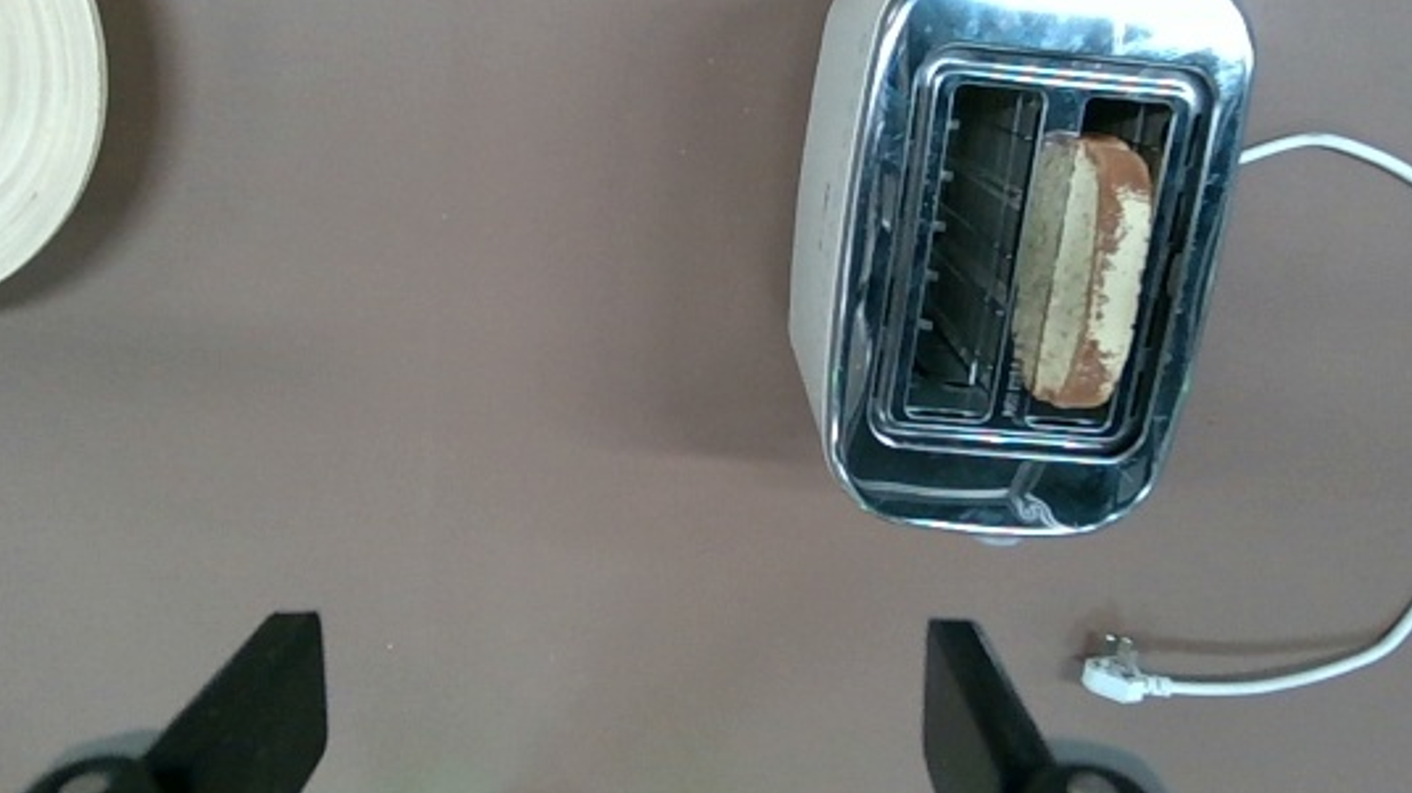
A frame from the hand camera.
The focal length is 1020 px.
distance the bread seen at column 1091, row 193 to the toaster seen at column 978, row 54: 3 inches
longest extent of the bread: 4 inches
